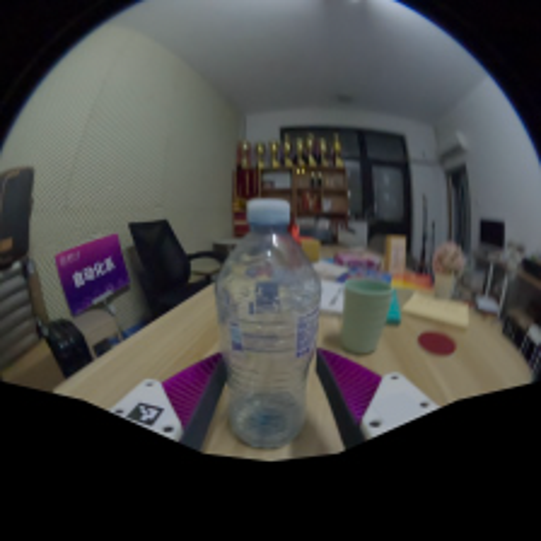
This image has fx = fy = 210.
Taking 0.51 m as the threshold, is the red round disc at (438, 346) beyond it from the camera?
No
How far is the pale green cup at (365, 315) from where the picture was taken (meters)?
0.28 m
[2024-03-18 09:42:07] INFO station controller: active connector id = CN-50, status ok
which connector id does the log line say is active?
the active connector id is CN-50.
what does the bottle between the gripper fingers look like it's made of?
it looks like it's made of clear plastic.
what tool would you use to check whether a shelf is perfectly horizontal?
a spirit level
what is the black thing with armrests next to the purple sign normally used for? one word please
sitting
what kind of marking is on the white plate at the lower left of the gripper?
it has a black and white square marker printed on it.
